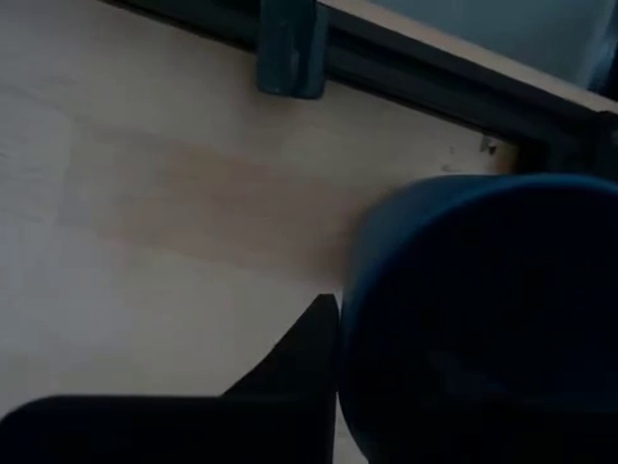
Is pixel (381, 157) less than 50 cm away from where the picture was taken? True or false?

true

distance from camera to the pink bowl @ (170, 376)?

No pink bowl in view, so I can't say.

Camera distance of pixel (3, 170)?

Pixel (3, 170) lies at roughly 18.0 cm from the camera.

Need the closer of pixel (595, 150) and the dark blue cup @ (529, 316) to the camera.

In this photo, of pixel (595, 150) and the dark blue cup @ (529, 316), the one closer to the camera is the dark blue cup @ (529, 316).

